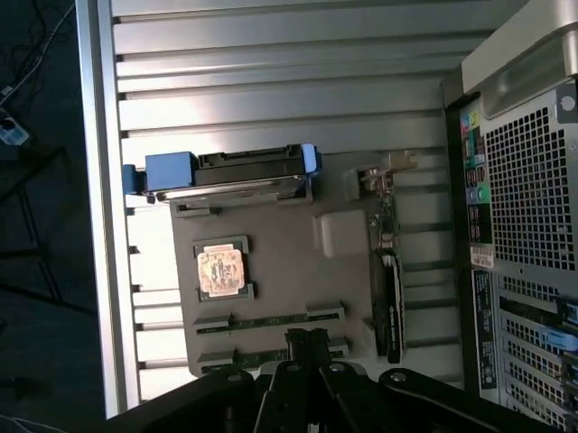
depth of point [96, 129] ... 36.4 cm
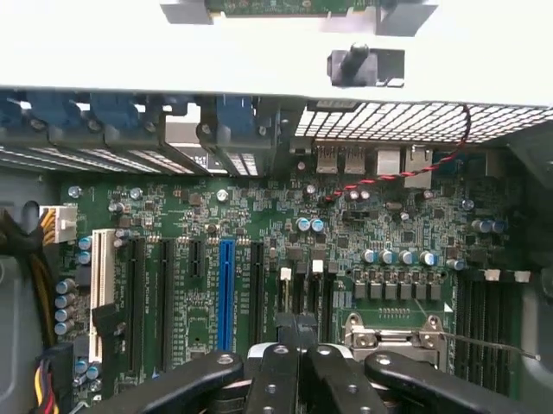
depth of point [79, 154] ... 15.2 cm
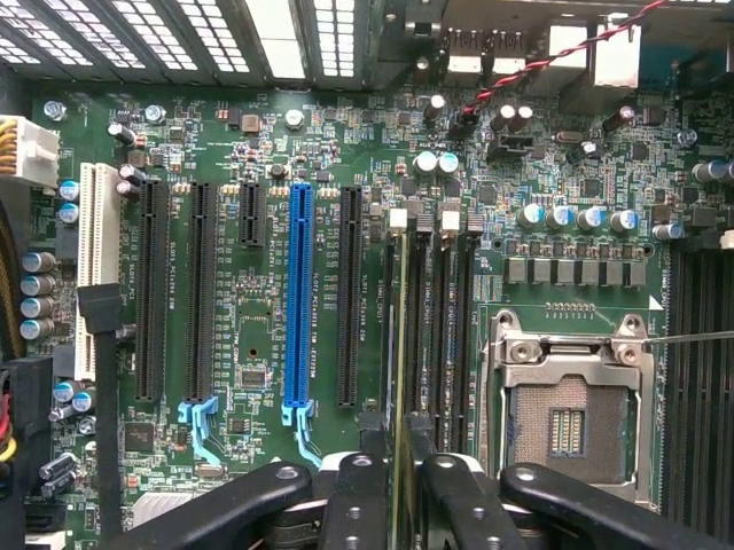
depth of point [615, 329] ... 19.6 cm
